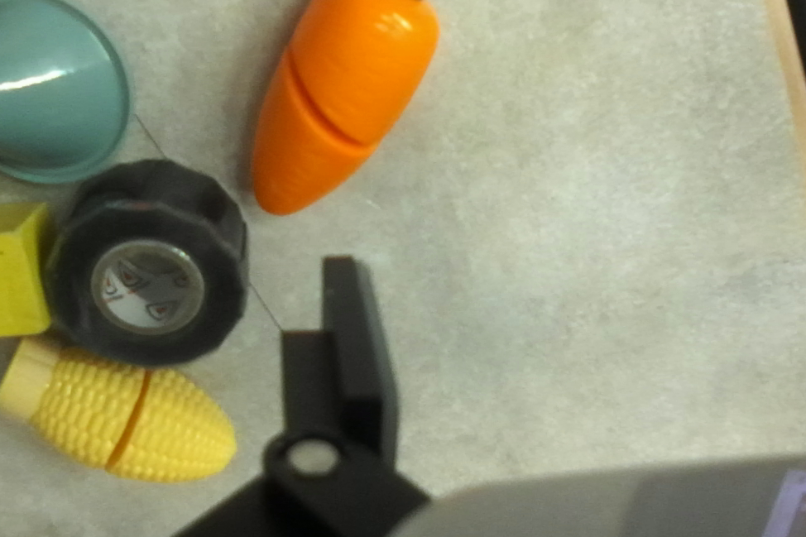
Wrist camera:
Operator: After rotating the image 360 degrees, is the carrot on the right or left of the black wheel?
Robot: right
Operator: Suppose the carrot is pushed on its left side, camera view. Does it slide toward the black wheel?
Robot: no
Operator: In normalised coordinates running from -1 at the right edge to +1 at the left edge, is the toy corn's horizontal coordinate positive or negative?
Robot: positive
